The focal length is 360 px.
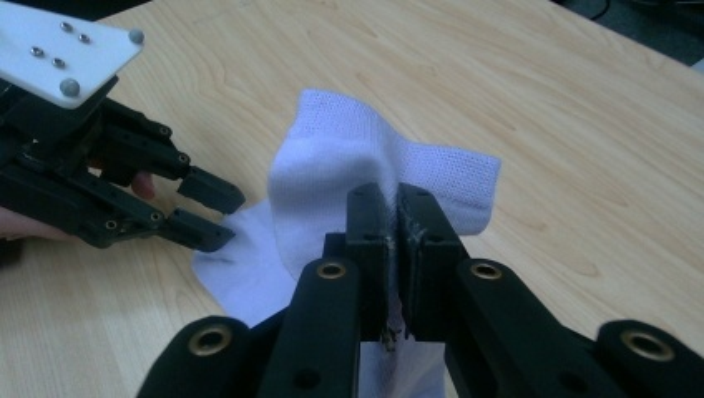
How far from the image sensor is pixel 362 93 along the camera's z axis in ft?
1.092

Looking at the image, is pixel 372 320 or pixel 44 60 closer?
pixel 372 320

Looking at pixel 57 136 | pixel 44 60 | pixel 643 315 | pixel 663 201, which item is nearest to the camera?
pixel 44 60

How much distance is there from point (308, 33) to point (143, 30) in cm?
18.6

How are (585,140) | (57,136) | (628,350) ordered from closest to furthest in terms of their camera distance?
(628,350), (57,136), (585,140)

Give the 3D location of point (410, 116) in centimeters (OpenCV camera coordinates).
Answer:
(5.2, -7.1, 31.4)

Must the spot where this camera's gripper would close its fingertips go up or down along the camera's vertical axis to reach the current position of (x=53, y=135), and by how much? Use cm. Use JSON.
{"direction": "up", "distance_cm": 3.8}

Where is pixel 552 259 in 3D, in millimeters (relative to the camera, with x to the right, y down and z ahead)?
(134, 41, 239)

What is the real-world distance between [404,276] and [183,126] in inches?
11.55

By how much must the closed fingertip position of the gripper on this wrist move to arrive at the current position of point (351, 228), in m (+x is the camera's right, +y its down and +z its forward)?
(-0.009, 0.000, -0.033)

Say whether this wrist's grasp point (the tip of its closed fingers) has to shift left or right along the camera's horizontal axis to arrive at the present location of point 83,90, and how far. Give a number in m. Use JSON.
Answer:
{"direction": "left", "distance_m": 0.123}

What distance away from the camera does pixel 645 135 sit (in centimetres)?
29.6

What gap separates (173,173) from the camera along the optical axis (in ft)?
0.767

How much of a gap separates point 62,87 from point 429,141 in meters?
0.237

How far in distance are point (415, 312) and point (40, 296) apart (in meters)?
0.272

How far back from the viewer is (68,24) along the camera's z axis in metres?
0.159

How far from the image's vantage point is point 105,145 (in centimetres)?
20.9

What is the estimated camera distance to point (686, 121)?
0.993ft

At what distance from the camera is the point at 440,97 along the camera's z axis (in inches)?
12.88

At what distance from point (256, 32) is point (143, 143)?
227 millimetres

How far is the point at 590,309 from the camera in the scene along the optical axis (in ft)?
0.725

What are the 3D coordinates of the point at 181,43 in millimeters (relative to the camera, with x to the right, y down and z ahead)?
(-182, -166, 384)

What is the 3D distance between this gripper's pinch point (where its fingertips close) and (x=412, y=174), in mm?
20

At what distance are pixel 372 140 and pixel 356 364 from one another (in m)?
0.065

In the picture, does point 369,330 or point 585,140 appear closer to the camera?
point 369,330

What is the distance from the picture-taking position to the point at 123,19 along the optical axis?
41.4 centimetres
